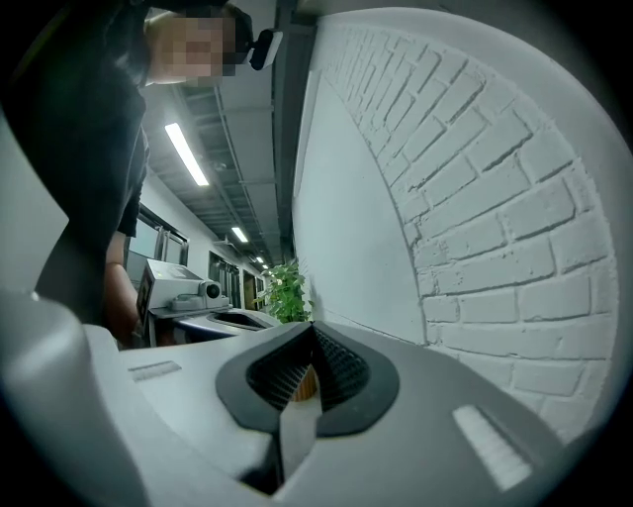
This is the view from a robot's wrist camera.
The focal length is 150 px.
Which object, the point at (368, 243) or the plant at (287, 293), has more distance to the camera?
The plant at (287, 293).
Need to know if the point at (259, 259) is further from the camera than the point at (334, 184). (Y/N)
Y.
How far is the point at (226, 141) from me, looking through this camera? I need it in m.
About 1.68 m.
How far apart are the plant at (287, 293) and the point at (261, 172) in real space, point to point? I need it in m.
About 1.94 m.
